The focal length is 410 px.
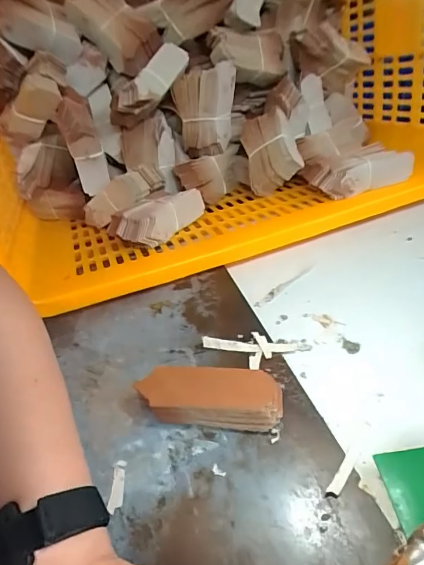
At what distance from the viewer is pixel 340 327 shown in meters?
0.424

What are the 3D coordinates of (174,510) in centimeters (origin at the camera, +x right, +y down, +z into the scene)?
(-2.8, 16.9, 30.5)

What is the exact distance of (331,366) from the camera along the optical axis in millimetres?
388

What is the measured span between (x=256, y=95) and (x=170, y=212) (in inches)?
10.53

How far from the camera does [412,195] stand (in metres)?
0.522

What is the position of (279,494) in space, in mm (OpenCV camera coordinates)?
(50, 157, 306)

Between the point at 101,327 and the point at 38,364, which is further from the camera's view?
the point at 101,327

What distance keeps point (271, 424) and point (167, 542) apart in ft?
0.372

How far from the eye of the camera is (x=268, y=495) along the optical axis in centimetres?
30.6

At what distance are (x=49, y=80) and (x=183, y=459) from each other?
0.465 m

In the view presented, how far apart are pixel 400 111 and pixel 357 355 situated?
0.430 metres

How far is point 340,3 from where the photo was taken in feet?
2.105

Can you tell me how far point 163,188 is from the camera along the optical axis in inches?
22.64

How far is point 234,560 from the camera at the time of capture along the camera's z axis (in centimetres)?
28.1

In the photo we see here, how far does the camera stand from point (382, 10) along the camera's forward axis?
590 mm

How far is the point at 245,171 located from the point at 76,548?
0.535 m

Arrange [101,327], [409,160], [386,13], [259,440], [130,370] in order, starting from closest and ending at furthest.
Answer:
[259,440]
[130,370]
[101,327]
[409,160]
[386,13]

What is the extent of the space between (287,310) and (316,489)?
0.612ft

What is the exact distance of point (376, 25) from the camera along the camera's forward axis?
60.9cm

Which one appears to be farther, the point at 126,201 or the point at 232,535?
the point at 126,201

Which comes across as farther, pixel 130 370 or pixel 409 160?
pixel 409 160

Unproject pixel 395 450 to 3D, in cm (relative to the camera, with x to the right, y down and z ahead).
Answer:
(14.5, 13.3, 32.8)

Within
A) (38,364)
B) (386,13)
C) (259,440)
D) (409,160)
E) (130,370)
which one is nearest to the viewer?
(38,364)
